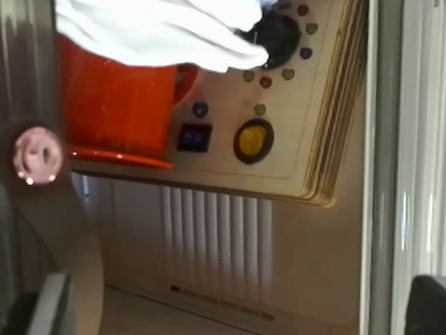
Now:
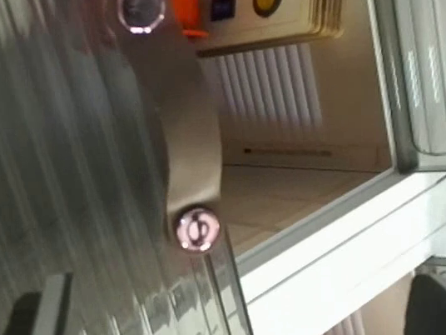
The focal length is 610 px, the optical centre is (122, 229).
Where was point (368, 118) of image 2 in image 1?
[334, 299]
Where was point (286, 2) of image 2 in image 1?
[277, 153]
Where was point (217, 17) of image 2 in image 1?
[185, 147]
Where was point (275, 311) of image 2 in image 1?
out of view
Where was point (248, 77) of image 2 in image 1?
[194, 217]
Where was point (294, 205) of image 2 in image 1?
out of view
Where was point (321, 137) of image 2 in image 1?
[267, 300]
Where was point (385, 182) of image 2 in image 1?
out of view
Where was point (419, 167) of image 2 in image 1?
out of view
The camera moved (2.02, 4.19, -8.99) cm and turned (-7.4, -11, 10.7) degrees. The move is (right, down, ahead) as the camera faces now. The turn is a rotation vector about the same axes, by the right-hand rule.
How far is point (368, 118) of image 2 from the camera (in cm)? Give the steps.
Match in image 1: (334, 299)
Lens distortion: small
Corrected for the turn = (334, 299) rotated by (7.4, 11, -10.7) degrees = (478, 167)
Parallax in x = 478 - 368 = 110 px
Pixels from centre = 478 - 122 = 356 px
Depth = (focal length * move right - pixels from centre * move ahead) / parallax = (610 * 2.02 - 356 * (-8.99)) / 110 = (1232.2 - (-3200.44)) / 110 = 4432.64 / 110 = 40.3 cm
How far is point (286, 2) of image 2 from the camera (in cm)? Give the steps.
Match in image 1: (277, 153)
Lens distortion: small
Corrected for the turn = (277, 153) rotated by (7.4, 11, -10.7) degrees = (389, 21)
Parallax in x = 389 - 286 = 103 px
Pixels from centre = 389 - 122 = 267 px
Depth = (focal length * move right - pixels from centre * move ahead) / parallax = (610 * 2.02 - 267 * (-8.99)) / 103 = (1232.2 - (-2400.33)) / 103 = 3632.53 / 103 = 35.3 cm
